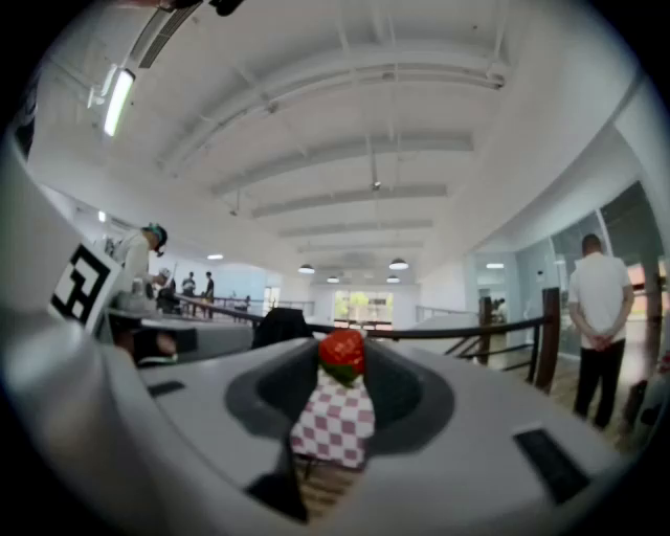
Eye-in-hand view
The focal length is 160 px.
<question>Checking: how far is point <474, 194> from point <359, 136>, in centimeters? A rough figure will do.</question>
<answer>221 centimeters</answer>
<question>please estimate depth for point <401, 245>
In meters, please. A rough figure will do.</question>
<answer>6.05 meters</answer>
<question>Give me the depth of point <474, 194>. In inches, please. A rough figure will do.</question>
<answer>83 inches</answer>
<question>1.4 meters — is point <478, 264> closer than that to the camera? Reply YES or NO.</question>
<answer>NO</answer>
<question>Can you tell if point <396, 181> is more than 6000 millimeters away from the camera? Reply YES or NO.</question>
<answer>NO</answer>
